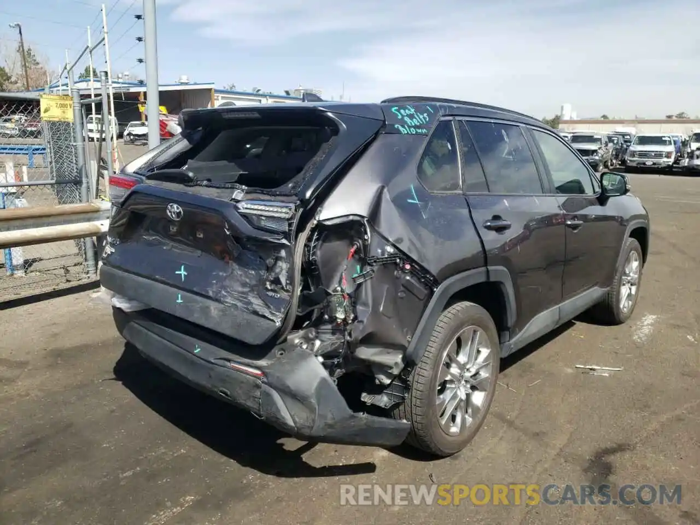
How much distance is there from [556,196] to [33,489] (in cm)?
373

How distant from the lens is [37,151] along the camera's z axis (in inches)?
416

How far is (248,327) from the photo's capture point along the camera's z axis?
2.72 m

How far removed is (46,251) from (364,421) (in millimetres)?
6704

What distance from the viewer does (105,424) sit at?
3.63m

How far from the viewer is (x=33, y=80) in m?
52.7

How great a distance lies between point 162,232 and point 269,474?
1.45m

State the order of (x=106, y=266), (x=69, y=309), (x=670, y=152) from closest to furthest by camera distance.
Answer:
(x=106, y=266) < (x=69, y=309) < (x=670, y=152)

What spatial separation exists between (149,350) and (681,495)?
2907 millimetres

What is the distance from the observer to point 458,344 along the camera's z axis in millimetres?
3332

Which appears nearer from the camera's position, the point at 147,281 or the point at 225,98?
the point at 147,281

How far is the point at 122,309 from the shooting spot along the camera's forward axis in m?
3.45

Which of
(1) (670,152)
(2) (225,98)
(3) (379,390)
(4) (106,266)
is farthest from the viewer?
(1) (670,152)

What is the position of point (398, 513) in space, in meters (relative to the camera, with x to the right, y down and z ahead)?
(0.24, 1.23, 2.88)

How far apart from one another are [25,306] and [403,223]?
4.59m

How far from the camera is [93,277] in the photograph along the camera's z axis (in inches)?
262

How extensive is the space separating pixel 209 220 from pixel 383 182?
2.88 feet

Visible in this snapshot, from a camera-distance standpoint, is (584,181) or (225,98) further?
(225,98)

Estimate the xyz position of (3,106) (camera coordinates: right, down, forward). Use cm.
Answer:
(-488, -220, 826)

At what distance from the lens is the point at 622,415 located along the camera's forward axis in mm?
3850

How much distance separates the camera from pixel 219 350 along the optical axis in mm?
2863

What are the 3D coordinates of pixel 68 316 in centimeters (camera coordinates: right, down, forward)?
(-265, 51, 553)

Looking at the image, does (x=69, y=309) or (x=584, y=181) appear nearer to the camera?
(x=584, y=181)
